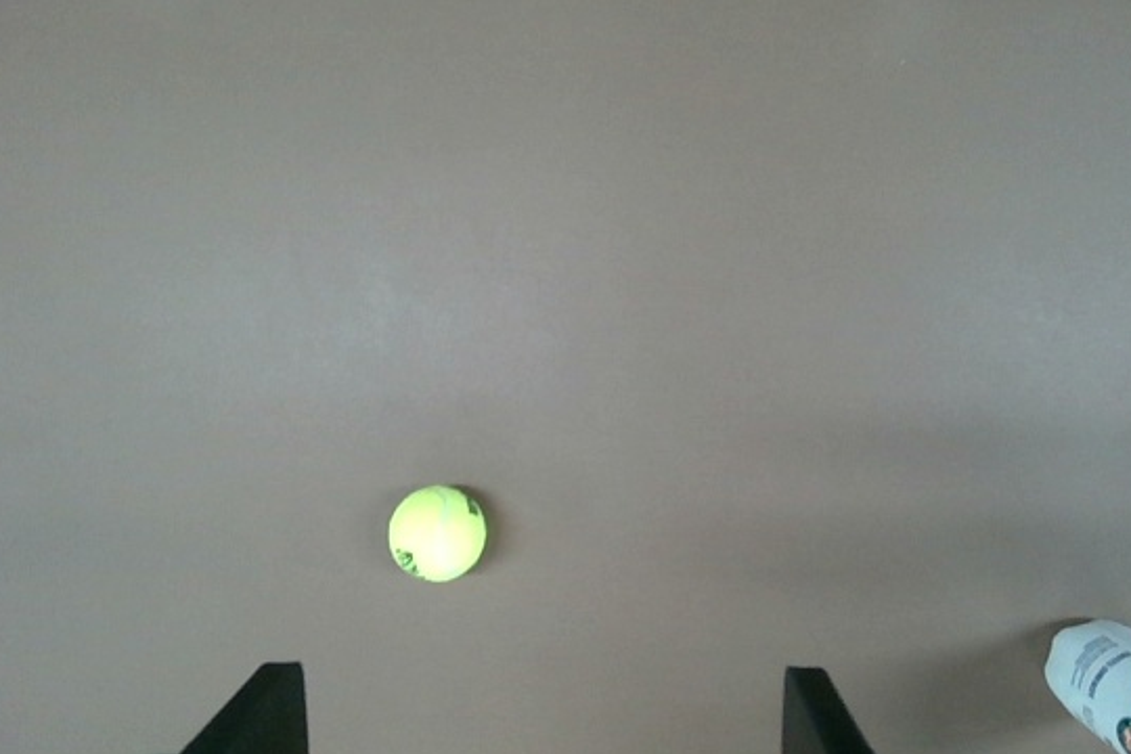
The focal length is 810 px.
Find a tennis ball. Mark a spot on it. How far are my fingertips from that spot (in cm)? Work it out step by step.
Where the fingertips would meet: pixel (544, 713), depth ≈ 16.4 cm
Tennis ball: pixel (436, 528), depth ≈ 57.4 cm
Ahead = object depth − fingertip depth = 57.4 − 16.4 = 41.0 cm
Right of the fingertips ≈ -10.1 cm
Down from the fingertips ≈ 2.4 cm
Straight-line distance = √(ahead² + right² + down²) = √(41.0² + (-10.1)² + 2.4²) = 42.3 cm
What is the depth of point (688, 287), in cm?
60.0
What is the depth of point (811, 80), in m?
0.59
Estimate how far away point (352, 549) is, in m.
0.62
